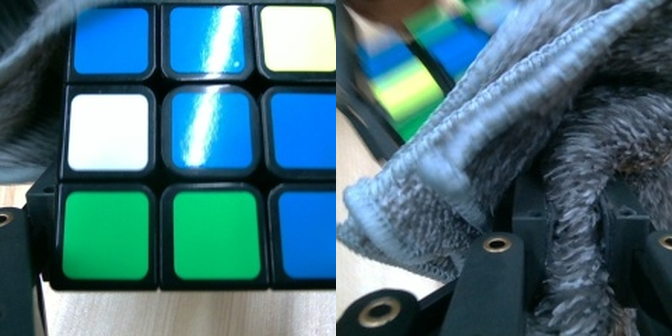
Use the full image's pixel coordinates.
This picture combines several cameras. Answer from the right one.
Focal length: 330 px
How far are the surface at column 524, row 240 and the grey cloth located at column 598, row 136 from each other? Somewhere around 3.3 cm.
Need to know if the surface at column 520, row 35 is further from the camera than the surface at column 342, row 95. No
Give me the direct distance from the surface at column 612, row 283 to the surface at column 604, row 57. Around 5.5 cm.
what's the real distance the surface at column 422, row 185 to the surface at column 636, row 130 I get 5.5 cm.
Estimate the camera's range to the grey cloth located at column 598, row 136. 8.4 cm or so.
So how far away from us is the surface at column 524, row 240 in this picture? It's about 7.4 cm away.
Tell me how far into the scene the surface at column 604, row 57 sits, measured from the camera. Maybe 8.0 cm.
